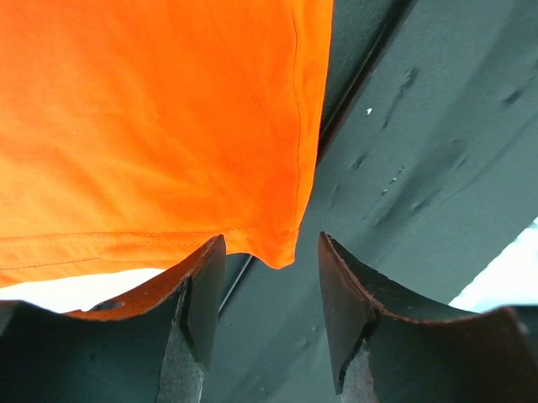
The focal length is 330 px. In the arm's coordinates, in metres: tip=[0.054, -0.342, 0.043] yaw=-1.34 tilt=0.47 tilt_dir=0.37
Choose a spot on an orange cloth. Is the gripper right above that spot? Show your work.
Orange cloth: at (160, 119)
Spot straight below the gripper: (273, 223)
Error right in the image ≈ -0.055 m
Error up in the image ≈ 0.051 m
Image right, in the arm's axes = (cos(yaw), sin(yaw)) = (cos(-1.34), sin(-1.34)) = (0.229, -0.973)
Image up, in the arm's axes = (-sin(yaw), cos(yaw)) = (0.973, 0.229)
Move = error right * image right + error up * image up = -0.055 * (0.229, -0.973) + 0.051 * (0.973, 0.229) = (0.037, 0.065) m
Goal = tip + move = (0.054, -0.342) + (0.037, 0.065) = (0.091, -0.277) m
Length of the move = sqrt(0.037^2 + 0.065^2) = 0.075 m
Lined up (within 0.02 m)? 0.075 >= 0.02, so no
